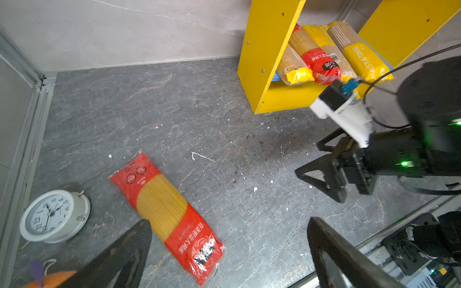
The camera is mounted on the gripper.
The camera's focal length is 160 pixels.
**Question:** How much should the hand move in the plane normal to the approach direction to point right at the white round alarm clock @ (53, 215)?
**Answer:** left by 32.8 centimetres / down by 17.2 centimetres

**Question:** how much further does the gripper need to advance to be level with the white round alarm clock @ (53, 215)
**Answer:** 15.1 centimetres

